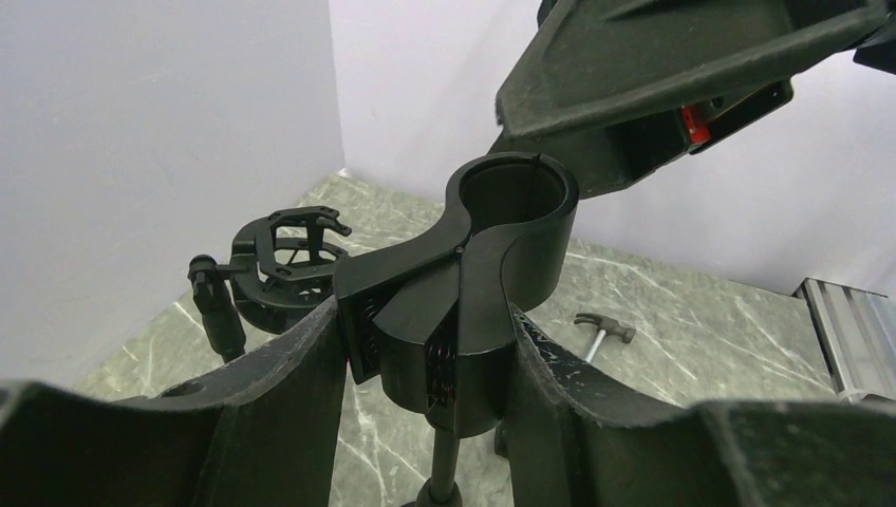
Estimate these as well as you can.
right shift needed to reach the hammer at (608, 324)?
Yes.
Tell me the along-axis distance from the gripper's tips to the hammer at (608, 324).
7.2 in.
